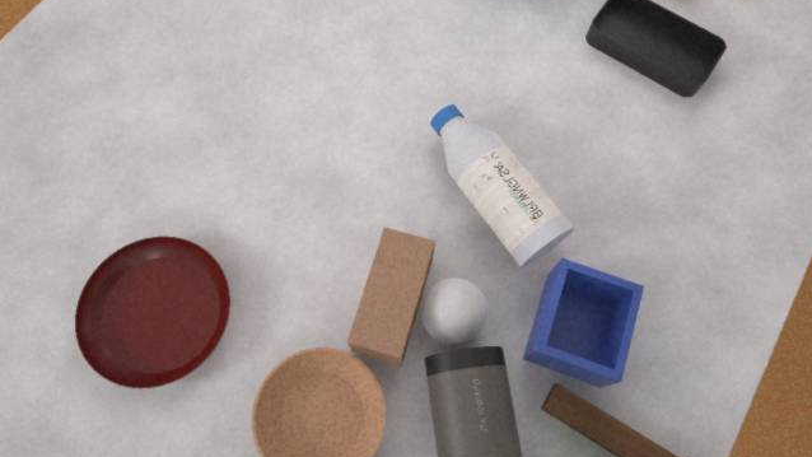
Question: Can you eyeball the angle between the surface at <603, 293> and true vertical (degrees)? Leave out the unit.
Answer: 1

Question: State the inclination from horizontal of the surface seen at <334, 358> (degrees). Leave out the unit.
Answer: 53

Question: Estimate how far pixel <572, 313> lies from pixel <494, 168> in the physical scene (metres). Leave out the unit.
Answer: 0.146

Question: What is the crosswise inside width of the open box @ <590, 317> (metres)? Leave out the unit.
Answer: 0.055

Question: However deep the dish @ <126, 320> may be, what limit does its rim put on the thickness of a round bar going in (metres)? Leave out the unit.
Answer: 0.131

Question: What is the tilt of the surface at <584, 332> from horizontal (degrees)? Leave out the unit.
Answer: 0

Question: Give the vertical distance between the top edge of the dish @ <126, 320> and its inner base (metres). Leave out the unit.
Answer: 0.018

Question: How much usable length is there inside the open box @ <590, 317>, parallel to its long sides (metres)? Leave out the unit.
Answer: 0.067

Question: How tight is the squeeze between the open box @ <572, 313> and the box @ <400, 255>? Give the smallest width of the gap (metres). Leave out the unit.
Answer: 0.099

